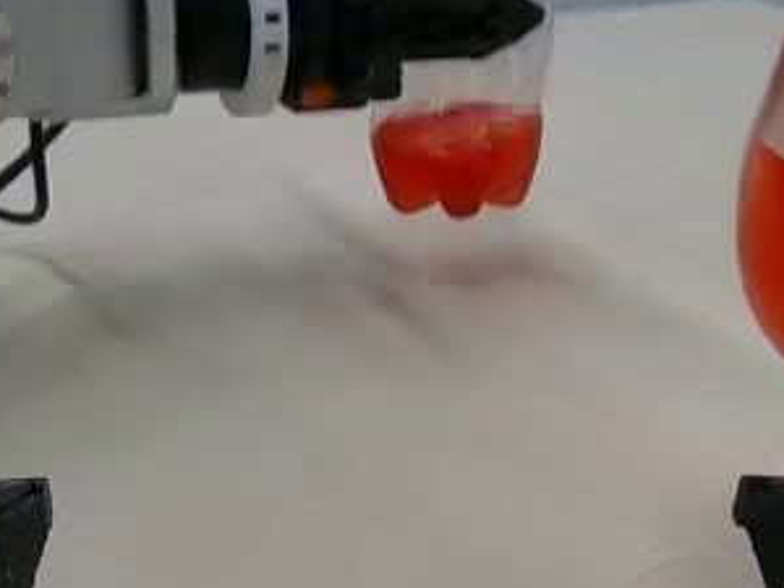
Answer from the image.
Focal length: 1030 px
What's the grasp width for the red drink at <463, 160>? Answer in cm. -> Probably around 6 cm.
